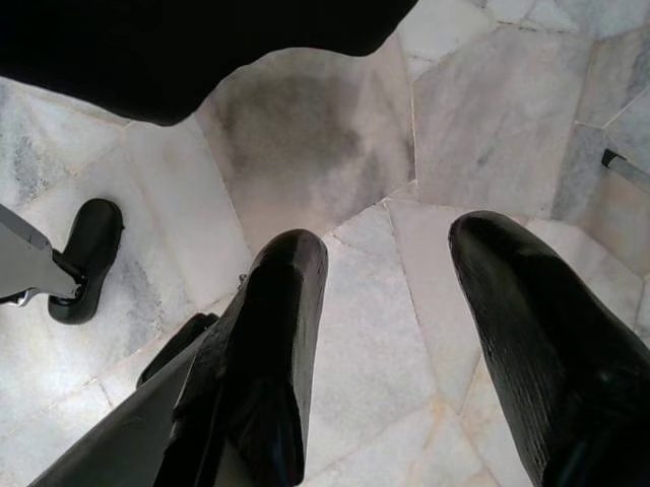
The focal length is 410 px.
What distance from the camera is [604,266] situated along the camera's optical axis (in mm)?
694

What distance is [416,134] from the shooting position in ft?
2.17

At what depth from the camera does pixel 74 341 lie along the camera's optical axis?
2.057 feet

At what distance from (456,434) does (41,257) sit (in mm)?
662

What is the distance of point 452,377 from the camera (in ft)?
2.23

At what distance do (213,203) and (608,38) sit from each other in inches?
27.94

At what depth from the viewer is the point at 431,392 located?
2.223ft

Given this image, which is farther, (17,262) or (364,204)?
(364,204)

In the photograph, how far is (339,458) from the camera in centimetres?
67.2

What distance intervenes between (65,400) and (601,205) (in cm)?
91.6

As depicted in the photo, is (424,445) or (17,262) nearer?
(17,262)

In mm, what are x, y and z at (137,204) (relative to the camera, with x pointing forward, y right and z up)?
(627, -288, 57)

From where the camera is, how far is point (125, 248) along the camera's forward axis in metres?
0.63

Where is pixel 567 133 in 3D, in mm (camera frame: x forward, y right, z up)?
(686, 402, 182)

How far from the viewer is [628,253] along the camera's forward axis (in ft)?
2.29

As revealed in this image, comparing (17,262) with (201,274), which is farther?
(201,274)

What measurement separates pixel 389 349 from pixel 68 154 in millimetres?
581

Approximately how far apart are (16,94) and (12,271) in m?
0.34

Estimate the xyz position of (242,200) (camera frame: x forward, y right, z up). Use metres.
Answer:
(0.641, -0.130, 0.064)

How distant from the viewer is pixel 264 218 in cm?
64.4

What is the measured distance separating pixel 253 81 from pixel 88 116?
254mm
